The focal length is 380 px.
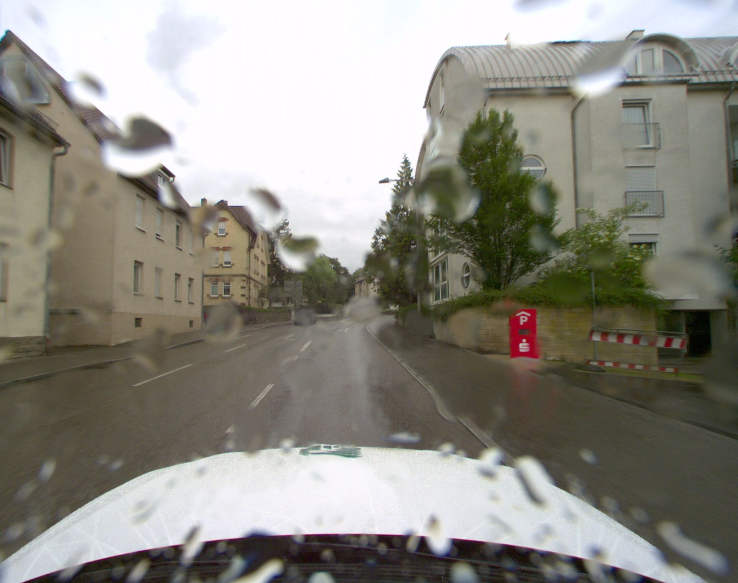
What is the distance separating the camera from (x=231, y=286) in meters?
36.3

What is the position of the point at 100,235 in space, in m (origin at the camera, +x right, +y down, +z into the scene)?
(-10.93, -2.25, 14.29)

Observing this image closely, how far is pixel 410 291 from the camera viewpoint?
28.9m

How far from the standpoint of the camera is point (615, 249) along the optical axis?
13.7 metres

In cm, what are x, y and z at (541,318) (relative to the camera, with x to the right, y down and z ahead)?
(507, 82, 1212)

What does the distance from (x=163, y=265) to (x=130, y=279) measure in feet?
10.7

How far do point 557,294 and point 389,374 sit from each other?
20.9 ft

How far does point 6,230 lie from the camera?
30.5 feet

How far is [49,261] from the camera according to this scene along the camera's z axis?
10.7 meters

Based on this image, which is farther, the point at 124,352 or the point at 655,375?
the point at 124,352

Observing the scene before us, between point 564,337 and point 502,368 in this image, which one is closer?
point 502,368

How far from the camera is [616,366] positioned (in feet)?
33.1

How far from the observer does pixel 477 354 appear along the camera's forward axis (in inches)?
485

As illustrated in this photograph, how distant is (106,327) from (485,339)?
557 inches

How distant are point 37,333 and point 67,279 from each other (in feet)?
14.9

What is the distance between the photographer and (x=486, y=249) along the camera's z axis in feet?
52.2

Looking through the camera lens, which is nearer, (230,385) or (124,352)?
(230,385)

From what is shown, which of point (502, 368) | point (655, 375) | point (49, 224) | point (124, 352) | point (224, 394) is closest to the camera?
point (224, 394)

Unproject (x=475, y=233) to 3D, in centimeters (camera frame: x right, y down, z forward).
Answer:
(385, -211, 1481)

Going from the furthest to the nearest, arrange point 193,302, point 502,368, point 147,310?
1. point 193,302
2. point 147,310
3. point 502,368

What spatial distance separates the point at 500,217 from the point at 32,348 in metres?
15.5

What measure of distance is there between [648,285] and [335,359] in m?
10.2

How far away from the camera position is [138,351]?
1307cm
